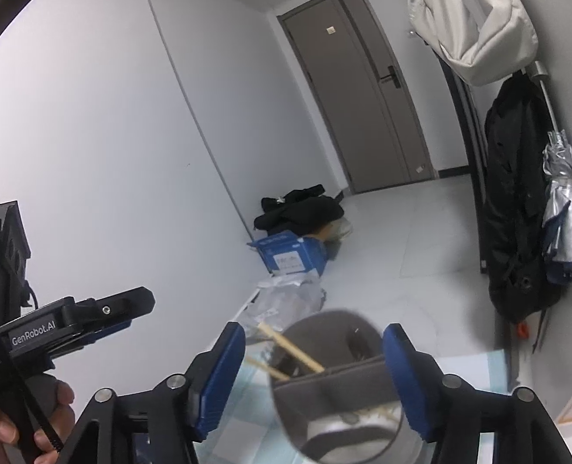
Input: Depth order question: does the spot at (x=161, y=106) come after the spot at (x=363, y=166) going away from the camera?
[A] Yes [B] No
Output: B
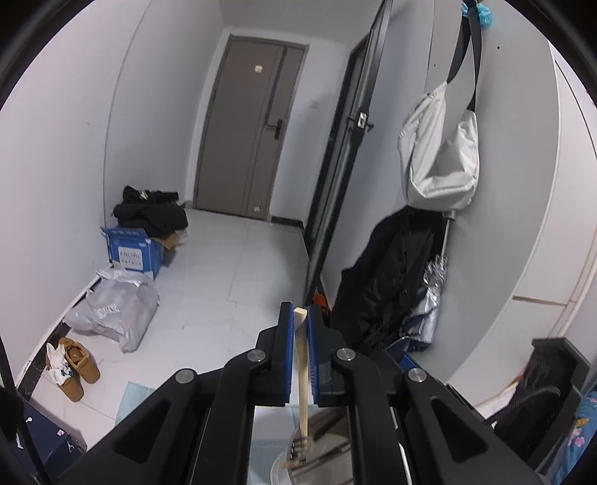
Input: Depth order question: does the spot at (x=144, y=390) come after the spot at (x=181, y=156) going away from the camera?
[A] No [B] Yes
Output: A
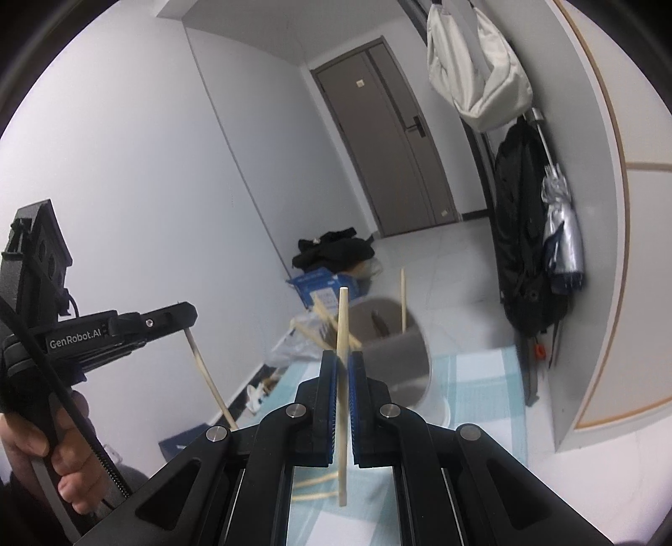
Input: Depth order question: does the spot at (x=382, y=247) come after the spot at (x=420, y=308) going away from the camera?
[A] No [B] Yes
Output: B
